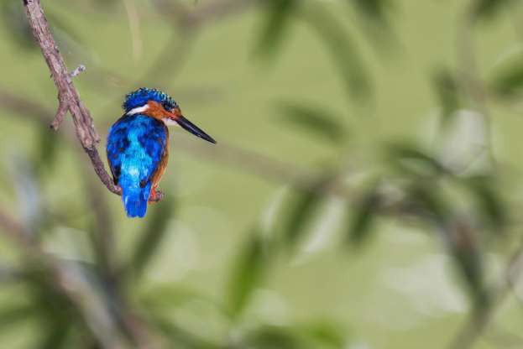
Range to the kingfisher, in cm? Return JSON.
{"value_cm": 100.6}
